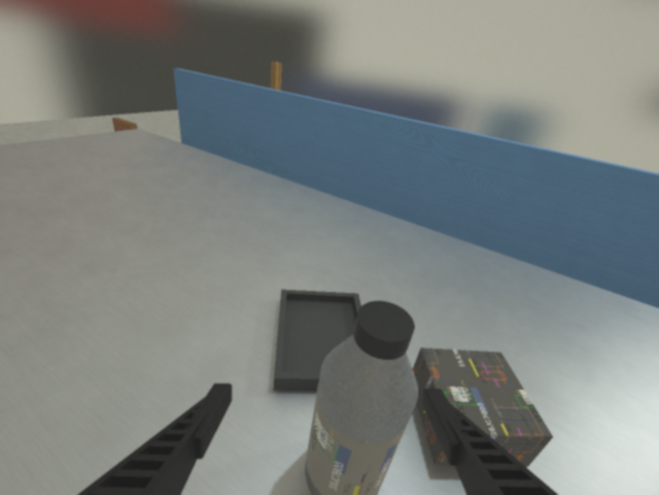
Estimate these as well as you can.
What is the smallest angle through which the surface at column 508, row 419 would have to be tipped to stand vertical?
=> about 90 degrees
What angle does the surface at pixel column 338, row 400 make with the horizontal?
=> about 63 degrees
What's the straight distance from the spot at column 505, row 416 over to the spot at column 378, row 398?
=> about 15 cm
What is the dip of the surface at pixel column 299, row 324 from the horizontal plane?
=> about 0 degrees
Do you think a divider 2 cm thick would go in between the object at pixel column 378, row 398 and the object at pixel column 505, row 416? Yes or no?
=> yes
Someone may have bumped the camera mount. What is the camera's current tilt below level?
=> about 31 degrees
